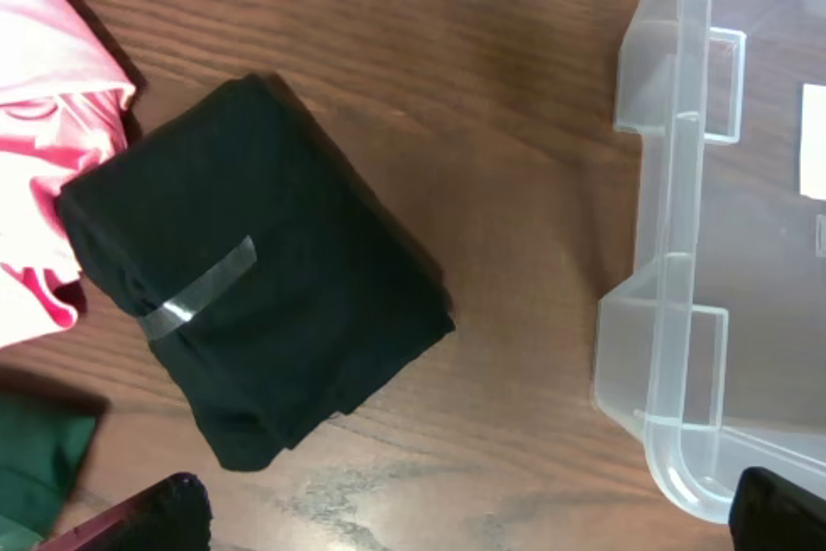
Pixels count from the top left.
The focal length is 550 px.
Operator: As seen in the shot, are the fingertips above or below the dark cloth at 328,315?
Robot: Below.
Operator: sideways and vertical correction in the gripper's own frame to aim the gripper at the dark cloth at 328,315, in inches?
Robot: Left 2.5 inches and down 2.0 inches.
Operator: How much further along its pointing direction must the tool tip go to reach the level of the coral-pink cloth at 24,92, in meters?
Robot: 0.221 meters.
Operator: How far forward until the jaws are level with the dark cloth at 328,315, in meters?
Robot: 0.169 meters.
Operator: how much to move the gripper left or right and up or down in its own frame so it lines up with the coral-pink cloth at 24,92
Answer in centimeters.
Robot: Left 21.8 centimeters and up 4.8 centimeters.
